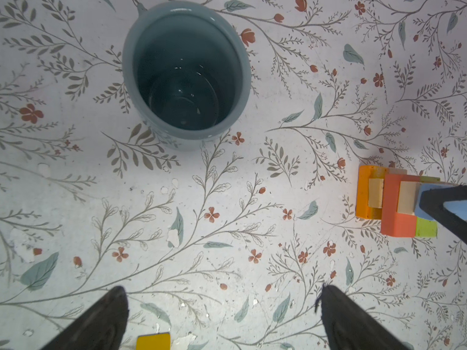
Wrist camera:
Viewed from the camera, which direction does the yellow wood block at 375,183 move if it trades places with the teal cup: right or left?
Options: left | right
left
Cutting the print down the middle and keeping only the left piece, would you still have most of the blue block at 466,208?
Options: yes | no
no
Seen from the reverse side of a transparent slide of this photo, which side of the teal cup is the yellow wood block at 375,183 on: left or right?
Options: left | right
left
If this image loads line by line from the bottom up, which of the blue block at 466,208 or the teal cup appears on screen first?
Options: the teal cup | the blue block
the blue block
